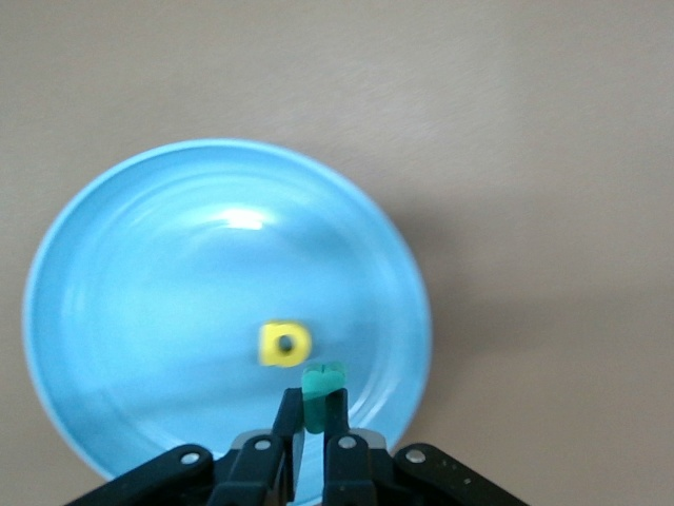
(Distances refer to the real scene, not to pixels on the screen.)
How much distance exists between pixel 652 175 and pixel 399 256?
0.144 m

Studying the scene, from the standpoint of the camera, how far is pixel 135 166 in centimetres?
18.7

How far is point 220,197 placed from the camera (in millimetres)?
205

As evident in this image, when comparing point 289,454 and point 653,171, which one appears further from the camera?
point 653,171

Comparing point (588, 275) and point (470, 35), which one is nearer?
point (470, 35)

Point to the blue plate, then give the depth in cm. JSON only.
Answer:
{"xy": [63, 241], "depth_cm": 19.4}

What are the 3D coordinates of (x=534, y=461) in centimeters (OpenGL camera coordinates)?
(11.6, -12.2, -24.2)

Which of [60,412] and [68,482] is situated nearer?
[60,412]

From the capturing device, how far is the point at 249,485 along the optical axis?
0.301ft

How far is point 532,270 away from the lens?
222mm

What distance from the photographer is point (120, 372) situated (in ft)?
0.720

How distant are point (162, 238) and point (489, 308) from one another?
0.179m

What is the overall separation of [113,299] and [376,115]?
167 millimetres

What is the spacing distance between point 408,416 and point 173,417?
12.9 centimetres

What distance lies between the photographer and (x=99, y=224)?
0.199 m

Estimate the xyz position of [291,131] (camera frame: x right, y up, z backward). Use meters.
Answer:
(-0.025, 0.064, -0.208)

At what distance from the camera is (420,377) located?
20.4 centimetres

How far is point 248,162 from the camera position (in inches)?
7.65
